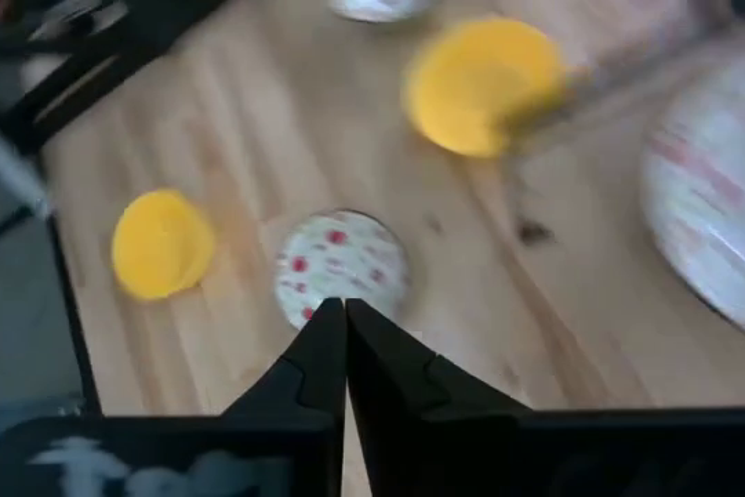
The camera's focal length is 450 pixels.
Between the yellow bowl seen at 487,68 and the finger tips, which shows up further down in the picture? The finger tips
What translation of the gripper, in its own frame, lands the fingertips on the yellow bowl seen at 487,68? Right by 14.7 cm / up by 6.6 cm / forward by 33.2 cm
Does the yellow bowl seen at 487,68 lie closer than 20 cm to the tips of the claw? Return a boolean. False
